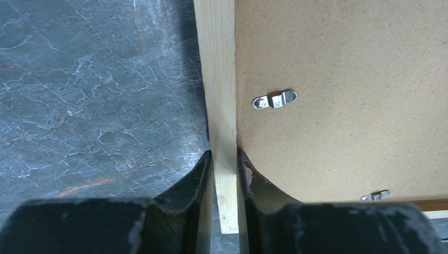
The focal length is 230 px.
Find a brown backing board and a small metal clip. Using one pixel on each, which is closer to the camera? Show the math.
Brown backing board: pixel (352, 142), depth ≈ 15.2 cm
Small metal clip: pixel (274, 101), depth ≈ 12.9 cm
Comparison: 12.9 < 15.2
Closer to the camera: small metal clip
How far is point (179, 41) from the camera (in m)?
0.109
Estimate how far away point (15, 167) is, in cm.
16.0
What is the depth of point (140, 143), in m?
0.152
